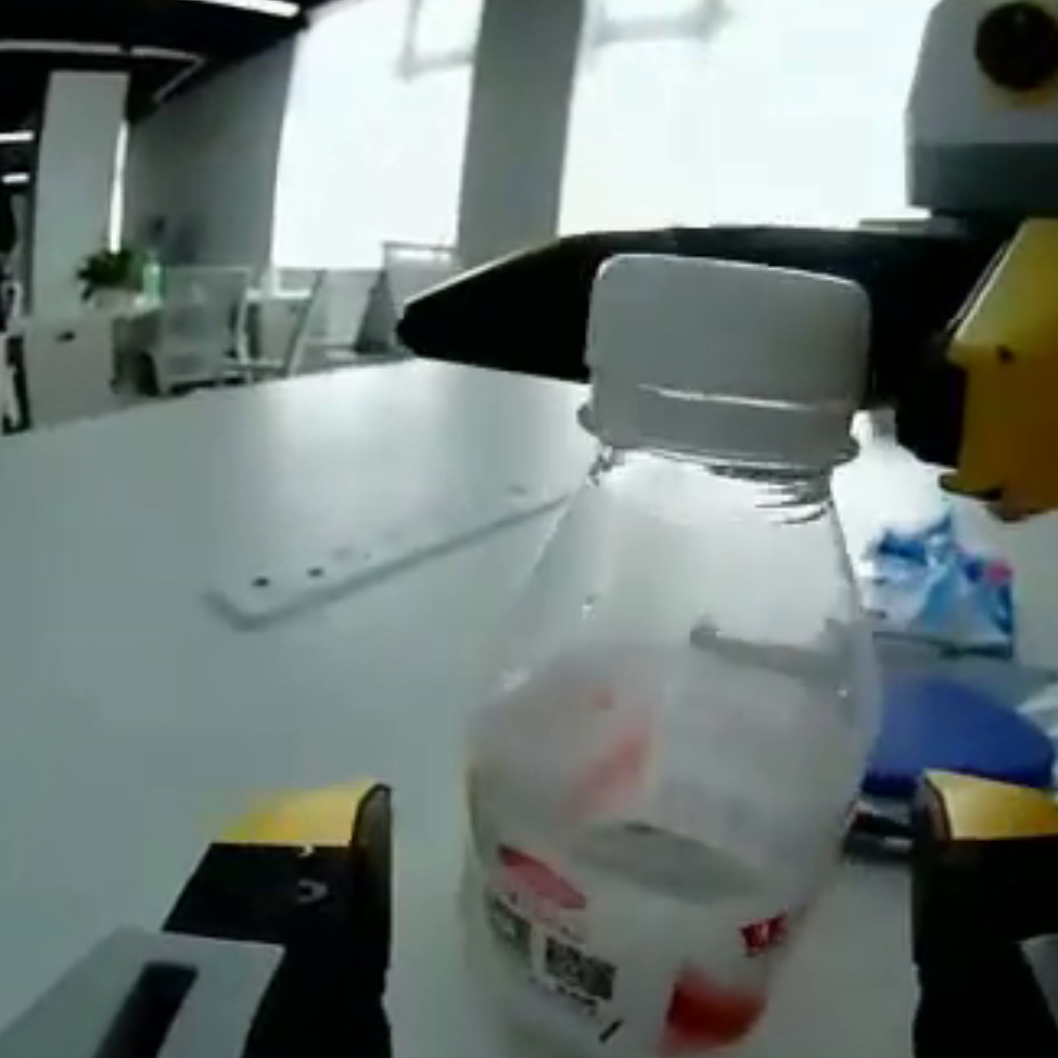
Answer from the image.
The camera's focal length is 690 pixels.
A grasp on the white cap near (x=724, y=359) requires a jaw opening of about 0.020 metres.
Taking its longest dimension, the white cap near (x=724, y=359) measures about 0.031 metres.
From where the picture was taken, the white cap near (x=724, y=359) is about 0.069 metres away.
